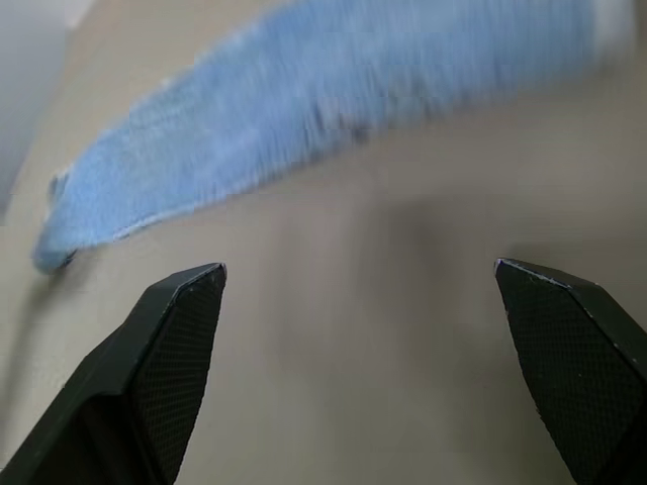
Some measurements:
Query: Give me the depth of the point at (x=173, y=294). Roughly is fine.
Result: Approx. 7 cm.
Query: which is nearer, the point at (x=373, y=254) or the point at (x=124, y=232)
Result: The point at (x=373, y=254).
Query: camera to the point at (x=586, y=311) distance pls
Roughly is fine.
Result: Approx. 7 cm.
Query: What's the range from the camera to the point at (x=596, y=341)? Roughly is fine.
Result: Approx. 6 cm.
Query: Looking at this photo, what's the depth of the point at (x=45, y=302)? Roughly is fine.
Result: Approx. 30 cm.
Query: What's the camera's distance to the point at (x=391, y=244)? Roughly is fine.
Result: Approx. 12 cm.
